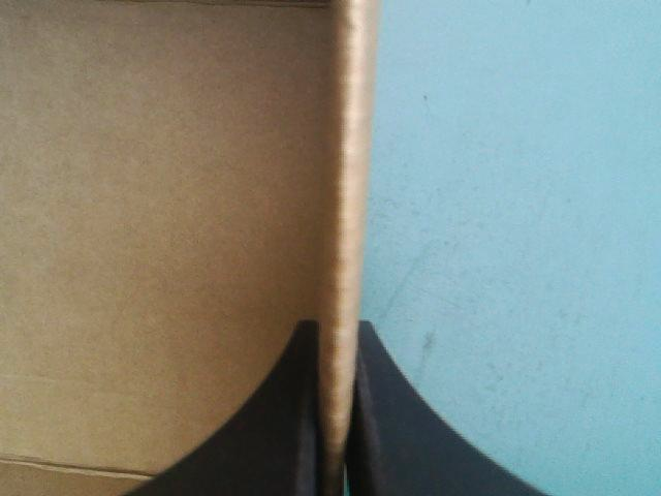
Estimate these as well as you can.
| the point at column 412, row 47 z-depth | 30 cm |
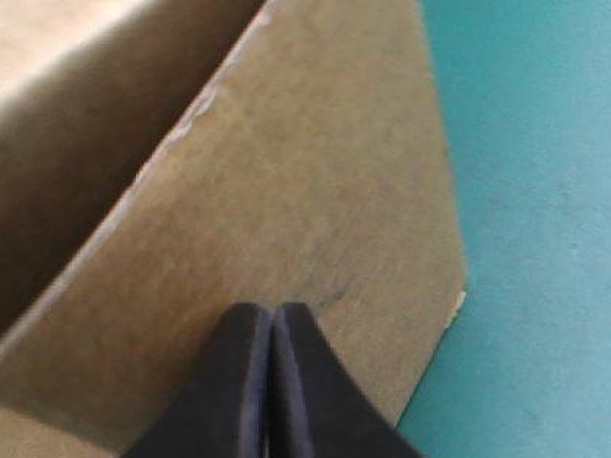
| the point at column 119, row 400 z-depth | 10 cm |
